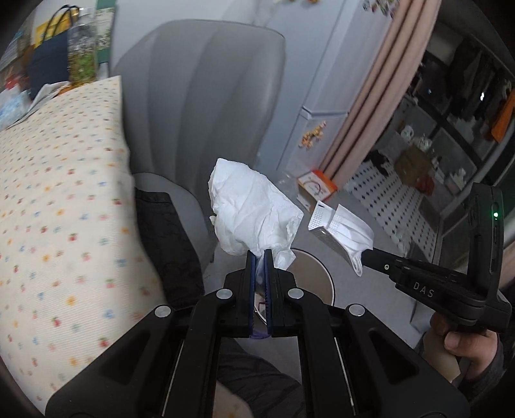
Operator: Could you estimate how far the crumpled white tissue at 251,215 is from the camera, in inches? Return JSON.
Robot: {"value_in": 5.3}
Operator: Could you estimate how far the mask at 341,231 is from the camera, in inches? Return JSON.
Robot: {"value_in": 8.2}
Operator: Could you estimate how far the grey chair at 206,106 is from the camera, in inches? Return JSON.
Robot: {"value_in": 15.1}
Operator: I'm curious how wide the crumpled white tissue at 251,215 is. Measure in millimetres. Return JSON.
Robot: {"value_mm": 66}
